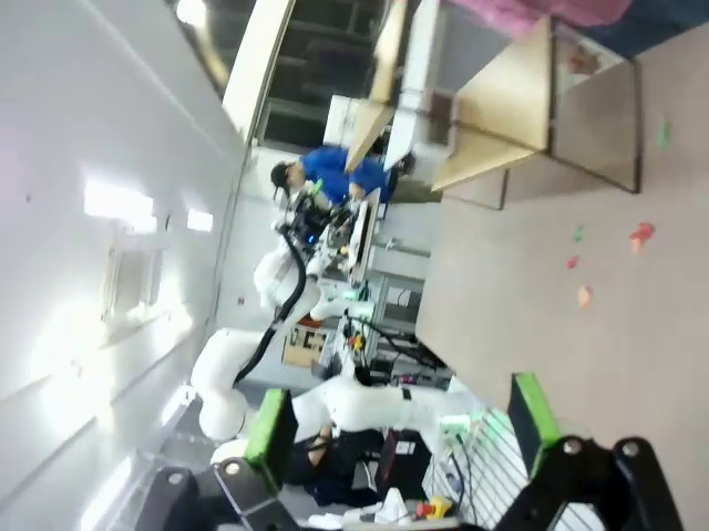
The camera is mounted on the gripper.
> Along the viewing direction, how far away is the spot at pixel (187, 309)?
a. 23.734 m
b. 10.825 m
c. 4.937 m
c
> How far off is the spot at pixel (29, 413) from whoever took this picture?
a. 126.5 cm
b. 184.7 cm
b
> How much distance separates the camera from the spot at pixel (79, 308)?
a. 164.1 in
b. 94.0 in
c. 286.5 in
b
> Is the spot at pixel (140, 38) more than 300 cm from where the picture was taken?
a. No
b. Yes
a
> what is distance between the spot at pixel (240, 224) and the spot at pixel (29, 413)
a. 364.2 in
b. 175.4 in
b
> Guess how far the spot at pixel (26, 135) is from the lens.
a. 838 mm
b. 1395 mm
b
